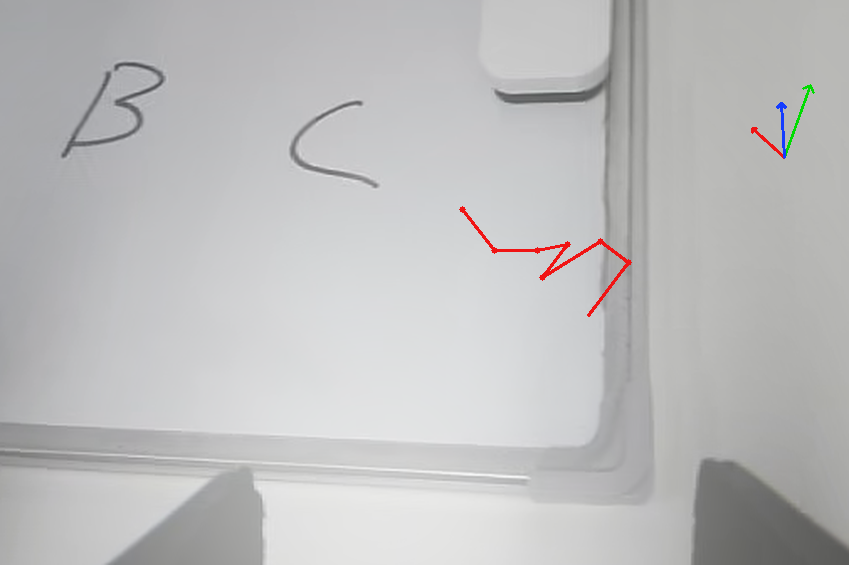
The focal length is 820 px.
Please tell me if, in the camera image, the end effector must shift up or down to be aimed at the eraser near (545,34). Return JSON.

{"estimate": "up"}

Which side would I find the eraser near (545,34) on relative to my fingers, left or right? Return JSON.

{"estimate": "right"}

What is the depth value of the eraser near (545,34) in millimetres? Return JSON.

{"estimate_mm": 384}

